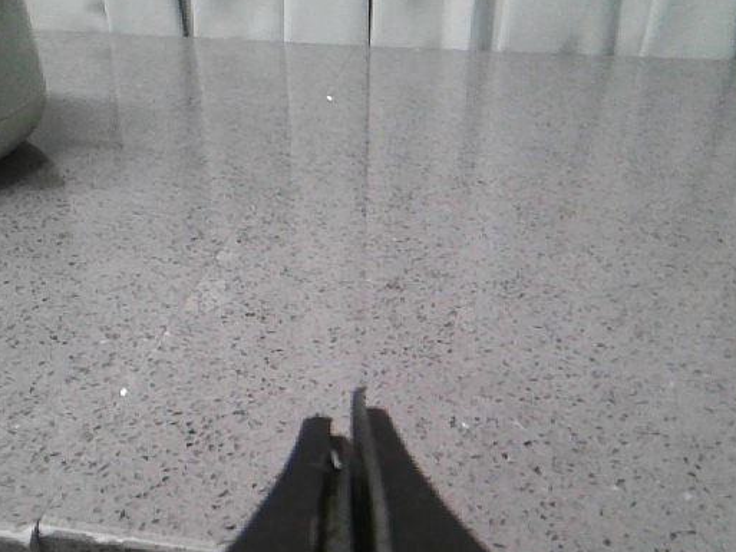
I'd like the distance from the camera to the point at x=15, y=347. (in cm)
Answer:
25.8 cm.
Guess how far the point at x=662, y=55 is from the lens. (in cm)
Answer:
70.9 cm.
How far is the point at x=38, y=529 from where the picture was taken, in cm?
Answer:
19.0 cm.
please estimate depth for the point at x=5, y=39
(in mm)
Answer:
364 mm.
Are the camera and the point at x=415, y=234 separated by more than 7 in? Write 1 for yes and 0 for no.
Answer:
1
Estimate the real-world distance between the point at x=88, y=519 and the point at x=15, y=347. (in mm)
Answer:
95 mm.
